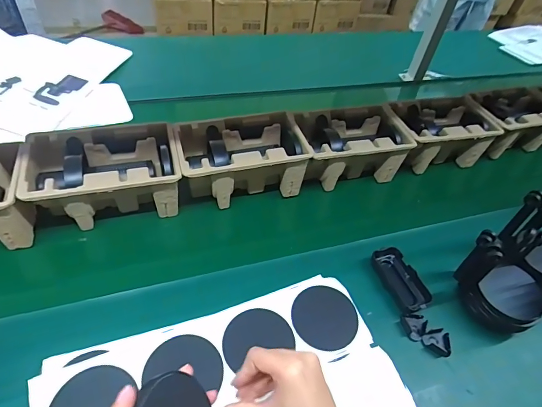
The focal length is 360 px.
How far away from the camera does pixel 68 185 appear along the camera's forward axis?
554 mm

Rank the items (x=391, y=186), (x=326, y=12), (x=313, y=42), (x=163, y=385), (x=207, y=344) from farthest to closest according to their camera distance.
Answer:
(x=326, y=12)
(x=313, y=42)
(x=391, y=186)
(x=207, y=344)
(x=163, y=385)

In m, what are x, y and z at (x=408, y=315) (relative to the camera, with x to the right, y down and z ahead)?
(0.207, 0.168, 0.541)

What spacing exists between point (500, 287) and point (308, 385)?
1.255 ft

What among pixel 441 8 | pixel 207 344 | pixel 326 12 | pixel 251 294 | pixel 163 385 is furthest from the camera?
pixel 326 12

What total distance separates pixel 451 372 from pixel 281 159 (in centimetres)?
40.3

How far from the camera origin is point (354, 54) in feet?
3.968

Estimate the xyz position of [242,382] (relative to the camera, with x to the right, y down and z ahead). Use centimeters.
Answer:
(-2.6, 16.1, 32.8)

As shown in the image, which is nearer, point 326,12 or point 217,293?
point 217,293

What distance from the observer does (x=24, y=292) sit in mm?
619

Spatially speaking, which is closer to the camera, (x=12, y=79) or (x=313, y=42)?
(x=12, y=79)

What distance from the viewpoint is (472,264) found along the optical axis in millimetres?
561

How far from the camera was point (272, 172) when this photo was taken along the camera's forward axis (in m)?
0.683

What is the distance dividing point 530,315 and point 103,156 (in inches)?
27.75

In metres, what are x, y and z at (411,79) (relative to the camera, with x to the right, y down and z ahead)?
(0.430, -0.377, 1.099)

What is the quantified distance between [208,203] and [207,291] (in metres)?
0.164

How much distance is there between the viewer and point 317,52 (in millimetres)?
1288

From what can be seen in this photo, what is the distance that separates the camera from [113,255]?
660 mm

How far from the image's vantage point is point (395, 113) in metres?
0.776

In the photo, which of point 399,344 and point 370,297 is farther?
point 370,297

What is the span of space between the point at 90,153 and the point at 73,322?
0.916 ft

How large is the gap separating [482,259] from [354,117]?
1.230 feet

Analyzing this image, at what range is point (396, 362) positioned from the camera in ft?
1.611
